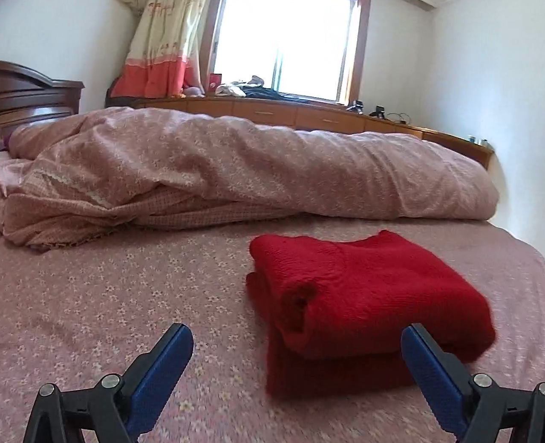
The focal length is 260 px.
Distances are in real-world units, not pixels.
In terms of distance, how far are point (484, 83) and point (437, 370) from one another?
2.43 m

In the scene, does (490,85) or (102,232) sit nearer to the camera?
(102,232)

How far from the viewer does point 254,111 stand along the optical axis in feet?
6.44

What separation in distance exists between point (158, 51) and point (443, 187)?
2.36m

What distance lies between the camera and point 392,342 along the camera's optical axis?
15.2 centimetres

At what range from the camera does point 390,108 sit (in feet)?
7.54

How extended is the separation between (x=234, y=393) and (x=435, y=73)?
2974 millimetres

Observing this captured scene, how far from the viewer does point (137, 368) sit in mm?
72

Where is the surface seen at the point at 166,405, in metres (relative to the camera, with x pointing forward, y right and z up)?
(0.159, -0.090, -0.142)

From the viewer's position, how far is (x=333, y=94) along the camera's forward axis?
2.37m

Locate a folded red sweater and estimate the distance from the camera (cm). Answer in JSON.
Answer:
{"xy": [364, 288], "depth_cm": 17.6}

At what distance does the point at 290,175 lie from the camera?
40.5 cm

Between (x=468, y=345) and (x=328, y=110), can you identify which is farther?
(x=328, y=110)

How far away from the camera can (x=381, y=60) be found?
2.13 m

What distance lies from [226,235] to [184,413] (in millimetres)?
303

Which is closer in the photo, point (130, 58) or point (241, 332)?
point (241, 332)

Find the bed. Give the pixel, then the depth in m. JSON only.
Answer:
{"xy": [85, 307], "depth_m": 0.254}

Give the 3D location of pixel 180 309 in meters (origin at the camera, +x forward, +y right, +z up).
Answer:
(0.275, -0.108, -0.097)

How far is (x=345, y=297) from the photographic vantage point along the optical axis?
165 millimetres
